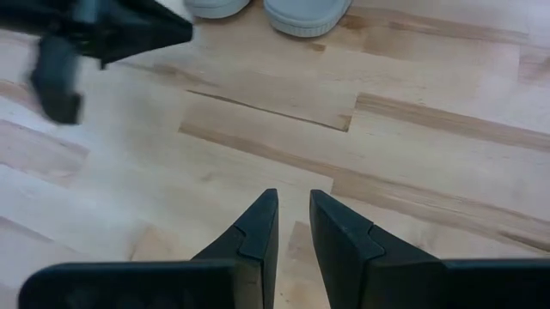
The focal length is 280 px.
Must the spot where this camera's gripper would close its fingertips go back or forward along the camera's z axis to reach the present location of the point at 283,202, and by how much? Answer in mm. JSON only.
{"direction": "forward", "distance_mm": 128}

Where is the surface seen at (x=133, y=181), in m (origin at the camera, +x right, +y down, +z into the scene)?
(-0.131, 0.026, 0.261)

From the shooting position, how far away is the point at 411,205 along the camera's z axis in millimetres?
223

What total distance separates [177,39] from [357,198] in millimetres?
204

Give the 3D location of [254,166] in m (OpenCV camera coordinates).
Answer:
(-0.017, 0.012, 0.251)

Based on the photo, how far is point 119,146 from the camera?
0.276 m

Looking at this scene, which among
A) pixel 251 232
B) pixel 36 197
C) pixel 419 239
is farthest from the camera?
pixel 36 197

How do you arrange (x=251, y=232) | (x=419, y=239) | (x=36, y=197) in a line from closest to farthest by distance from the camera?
1. (x=251, y=232)
2. (x=419, y=239)
3. (x=36, y=197)

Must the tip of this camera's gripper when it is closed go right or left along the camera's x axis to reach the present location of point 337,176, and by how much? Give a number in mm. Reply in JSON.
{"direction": "right", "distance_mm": 43}

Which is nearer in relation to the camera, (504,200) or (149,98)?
(504,200)

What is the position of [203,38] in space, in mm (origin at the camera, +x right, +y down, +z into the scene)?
(-77, -127, 308)

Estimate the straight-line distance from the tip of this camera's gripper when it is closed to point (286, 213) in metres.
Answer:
0.129

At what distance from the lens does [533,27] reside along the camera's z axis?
26.2 centimetres

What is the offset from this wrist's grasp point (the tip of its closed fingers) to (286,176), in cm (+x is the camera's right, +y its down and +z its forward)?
(0.1, 0.1, 13.5)

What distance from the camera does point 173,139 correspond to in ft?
0.888

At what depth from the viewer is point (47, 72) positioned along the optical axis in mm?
151

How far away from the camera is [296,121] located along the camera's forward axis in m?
0.260

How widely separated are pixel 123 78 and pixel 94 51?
0.351 ft

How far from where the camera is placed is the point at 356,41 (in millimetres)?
282

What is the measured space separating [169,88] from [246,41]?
0.310ft

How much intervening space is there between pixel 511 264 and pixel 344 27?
0.964 ft

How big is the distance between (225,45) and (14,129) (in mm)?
247

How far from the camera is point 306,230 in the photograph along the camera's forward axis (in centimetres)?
22.7

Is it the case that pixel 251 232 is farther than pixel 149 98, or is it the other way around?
pixel 149 98

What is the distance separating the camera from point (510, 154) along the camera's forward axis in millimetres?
226

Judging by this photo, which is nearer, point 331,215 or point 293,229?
point 331,215

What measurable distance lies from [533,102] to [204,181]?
29.2cm
